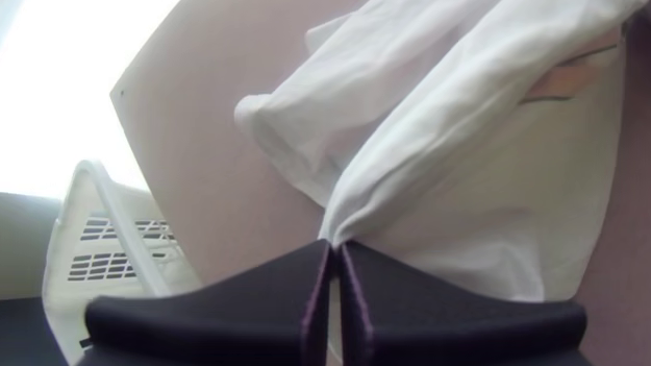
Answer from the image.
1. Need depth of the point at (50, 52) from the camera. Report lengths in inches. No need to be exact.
I'd estimate 16 inches.
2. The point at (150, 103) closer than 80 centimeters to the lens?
yes
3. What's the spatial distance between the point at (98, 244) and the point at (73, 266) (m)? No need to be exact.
My estimate is 0.07 meters.
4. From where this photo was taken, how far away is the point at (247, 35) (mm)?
It's about 325 millimeters away.
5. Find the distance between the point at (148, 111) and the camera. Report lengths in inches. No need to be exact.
Close to 15 inches.
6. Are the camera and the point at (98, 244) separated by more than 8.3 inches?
yes
